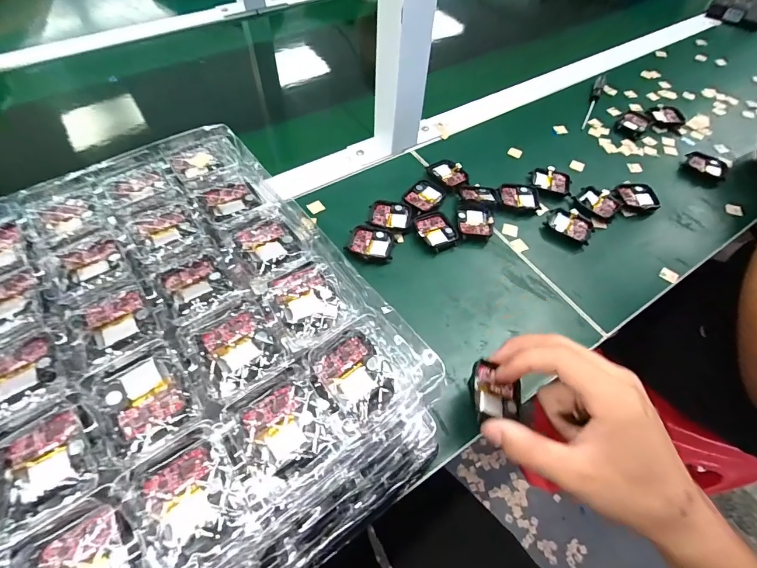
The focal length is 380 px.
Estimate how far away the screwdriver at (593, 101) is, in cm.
53.7
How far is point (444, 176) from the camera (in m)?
0.433
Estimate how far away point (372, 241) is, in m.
0.374
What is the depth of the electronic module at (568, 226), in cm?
40.4
